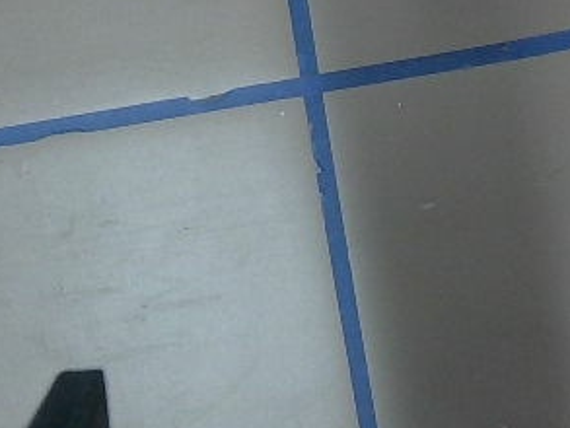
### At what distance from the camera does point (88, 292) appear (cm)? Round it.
around 49 centimetres

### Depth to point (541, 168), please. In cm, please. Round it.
around 47 centimetres

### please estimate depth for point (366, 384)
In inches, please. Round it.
around 20 inches

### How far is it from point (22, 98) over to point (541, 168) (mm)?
around 270 millimetres

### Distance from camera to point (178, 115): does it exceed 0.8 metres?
no

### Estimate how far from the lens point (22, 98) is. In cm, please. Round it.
around 47 centimetres

